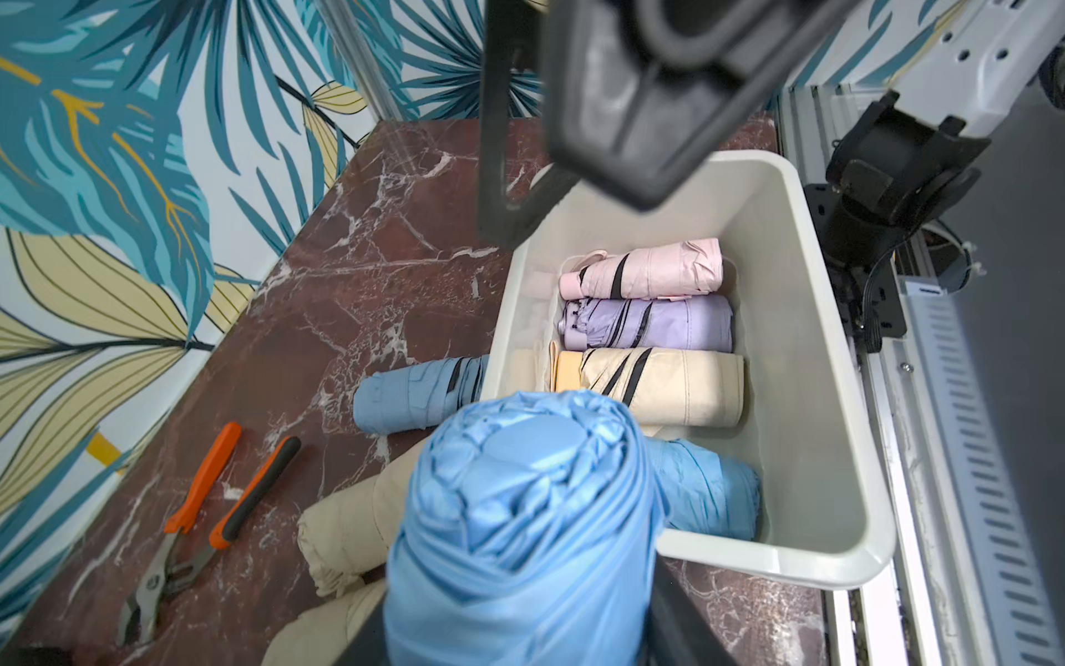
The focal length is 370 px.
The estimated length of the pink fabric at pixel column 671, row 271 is 6.1 inches.
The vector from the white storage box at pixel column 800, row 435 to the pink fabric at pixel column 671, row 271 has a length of 6.5 inches.
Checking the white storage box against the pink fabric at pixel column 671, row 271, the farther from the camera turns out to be the pink fabric.
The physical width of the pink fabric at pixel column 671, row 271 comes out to 1.8 inches.
